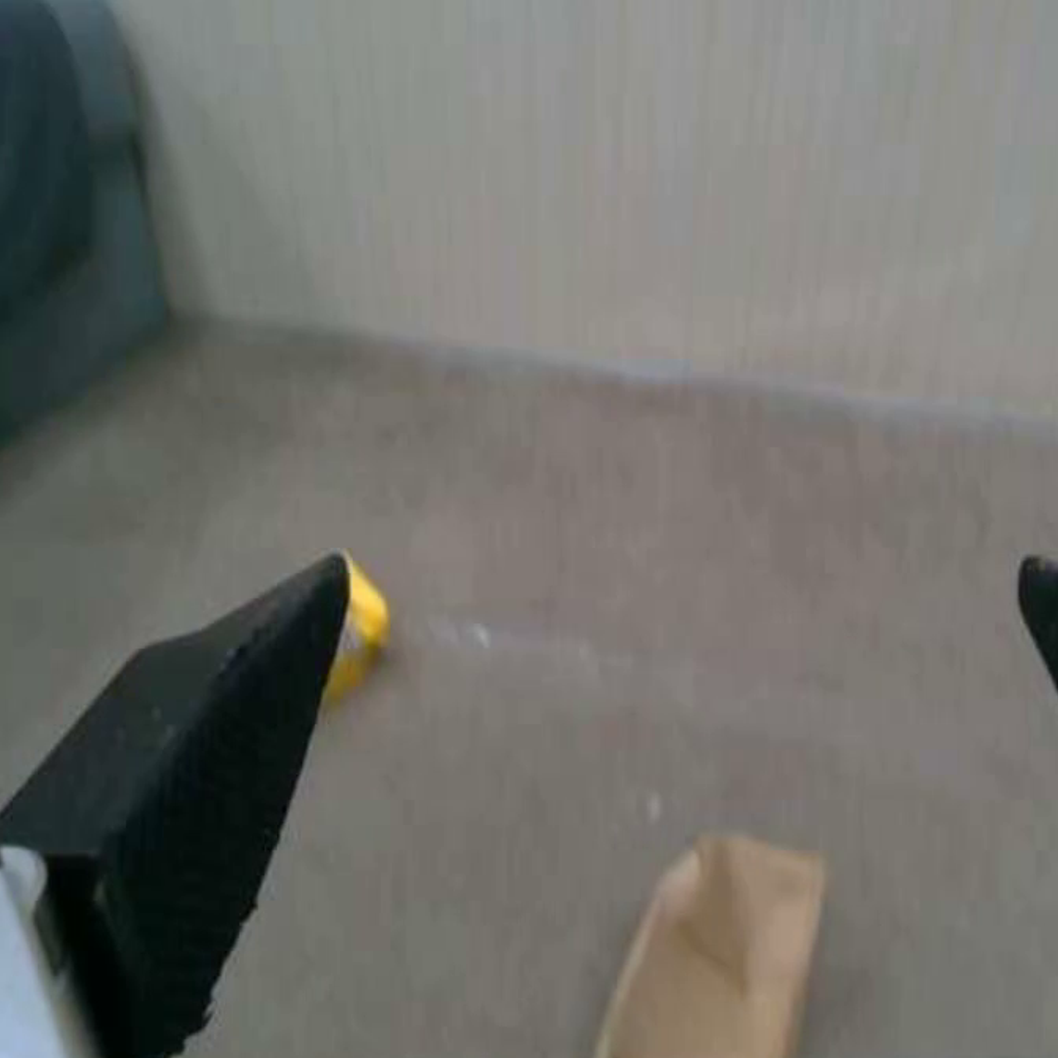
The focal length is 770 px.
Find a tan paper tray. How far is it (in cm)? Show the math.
Pixel: (725, 956)
Edges: (631, 943), (807, 981)
Apparent size = √((807 - 631)² + (981 - 943)²) = 180 px
True size ≈ 9.1 cm
Distance = focal length · true size / apparent size = 770 · 9.1 / 180 = 38.9 cm
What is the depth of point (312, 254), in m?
0.953
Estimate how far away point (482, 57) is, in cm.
82.7
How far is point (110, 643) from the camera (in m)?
0.581
